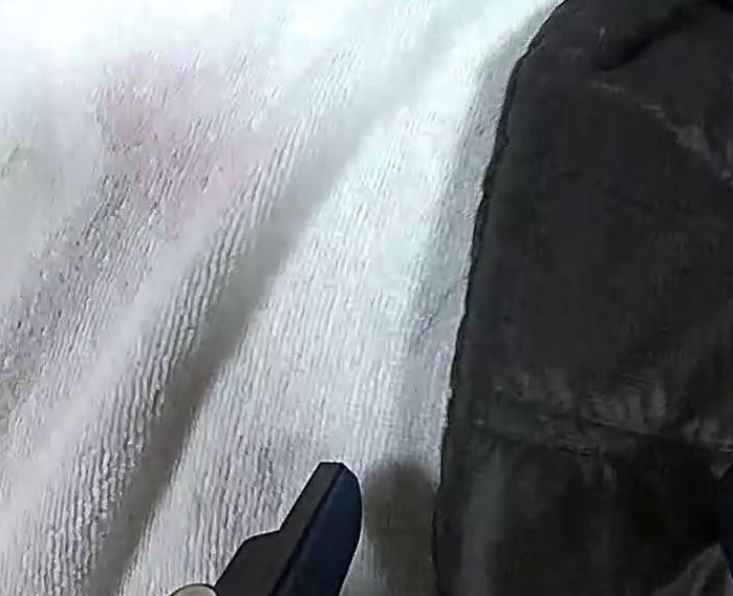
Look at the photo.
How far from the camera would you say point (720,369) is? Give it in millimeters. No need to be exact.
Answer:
About 127 mm from the camera.
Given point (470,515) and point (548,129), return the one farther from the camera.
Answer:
Point (548,129) is the farther one.
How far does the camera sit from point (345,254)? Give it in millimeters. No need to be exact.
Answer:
It's 150 mm away.
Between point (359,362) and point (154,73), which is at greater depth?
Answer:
Point (154,73) is farther.
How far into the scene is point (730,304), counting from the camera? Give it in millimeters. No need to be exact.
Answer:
Close to 134 mm.
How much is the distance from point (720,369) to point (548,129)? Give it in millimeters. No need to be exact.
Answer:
Straight line: 68 mm.
